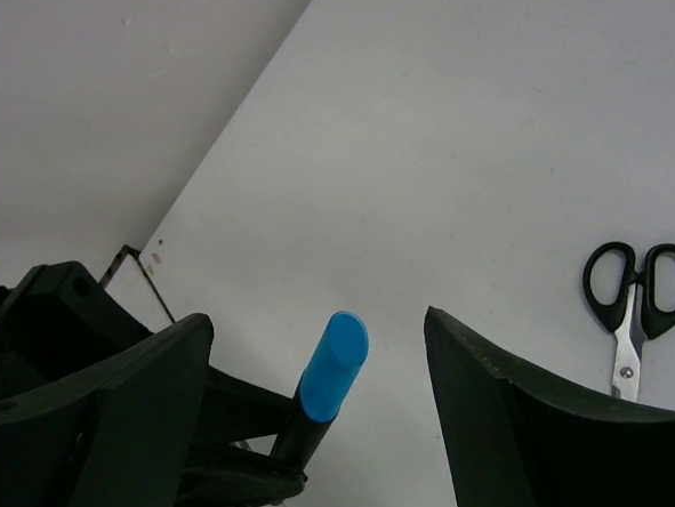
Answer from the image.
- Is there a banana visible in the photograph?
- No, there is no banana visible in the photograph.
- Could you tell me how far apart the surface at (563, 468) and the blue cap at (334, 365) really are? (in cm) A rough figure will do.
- 10 centimeters
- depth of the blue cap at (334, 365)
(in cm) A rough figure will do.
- 15 centimeters
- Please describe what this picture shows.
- The picture shows a pale, flat surface with a pair of black-handled scissors at the right, viewed past dark gripper jaws and a black cylindrical object with a bright blue end.
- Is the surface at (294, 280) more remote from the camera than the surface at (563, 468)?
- yes
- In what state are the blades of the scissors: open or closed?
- They appear closed.
